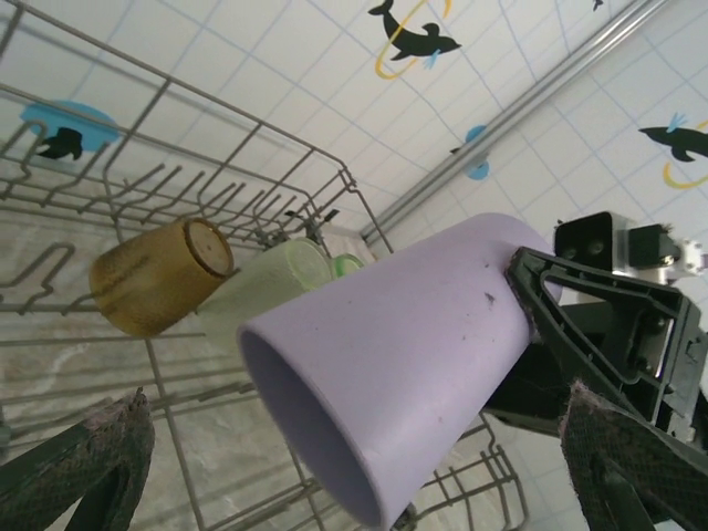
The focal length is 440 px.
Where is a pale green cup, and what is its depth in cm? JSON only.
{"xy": [271, 282], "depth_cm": 36.3}
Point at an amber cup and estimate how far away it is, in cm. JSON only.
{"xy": [160, 277], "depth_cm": 29.1}
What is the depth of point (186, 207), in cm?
55.9
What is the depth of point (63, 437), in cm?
7.3
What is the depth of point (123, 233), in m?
0.45
